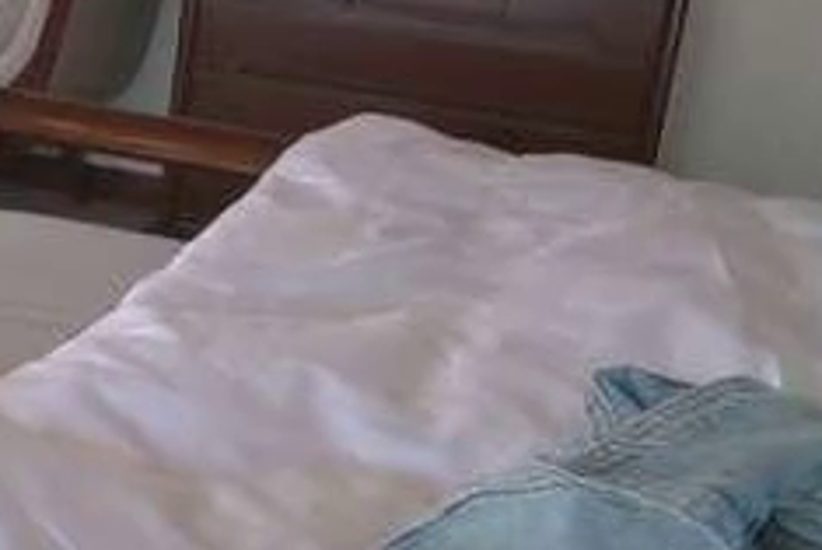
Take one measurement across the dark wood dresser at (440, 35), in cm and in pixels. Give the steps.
Actual span ≈ 113.5 cm
Edges: (185, 2), (674, 66)
Span in pixels = √((674 - 185)² + (66 - 2)²) = 493 px
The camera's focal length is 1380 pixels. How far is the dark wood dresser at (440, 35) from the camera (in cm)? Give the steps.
Distance from the camera = focal length × actual span / span in pixels = 1380 × 113.5 / 493 = 317.7 cm
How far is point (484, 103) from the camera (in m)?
3.187
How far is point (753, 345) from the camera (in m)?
0.984
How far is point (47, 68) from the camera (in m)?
3.119
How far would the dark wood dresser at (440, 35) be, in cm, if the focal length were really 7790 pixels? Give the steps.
Distance from the camera = focal length × actual span / span in pixels = 7790 × 113.5 / 493 = 1793.4 cm
